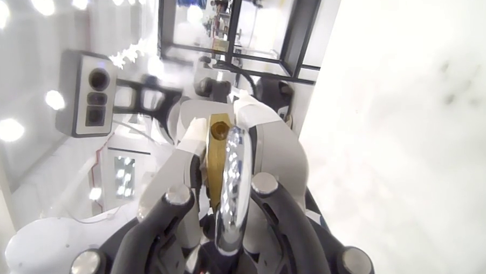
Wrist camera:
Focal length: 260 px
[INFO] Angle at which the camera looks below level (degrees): 8
